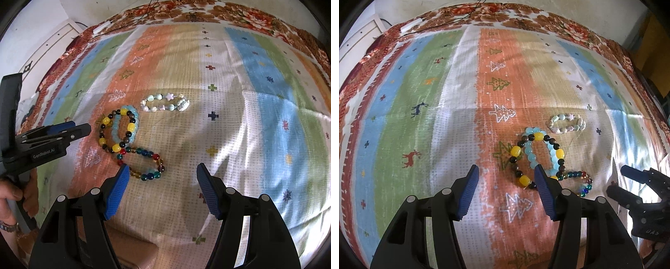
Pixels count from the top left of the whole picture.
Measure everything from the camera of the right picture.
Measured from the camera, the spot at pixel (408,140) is 15 cm away.
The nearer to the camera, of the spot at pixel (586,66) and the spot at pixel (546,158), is the spot at pixel (546,158).
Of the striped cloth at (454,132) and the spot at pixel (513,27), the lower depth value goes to the striped cloth at (454,132).
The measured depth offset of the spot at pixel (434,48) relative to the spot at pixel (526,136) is 9 cm.
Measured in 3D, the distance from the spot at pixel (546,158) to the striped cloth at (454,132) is 14 cm.
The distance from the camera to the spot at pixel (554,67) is 28 cm.
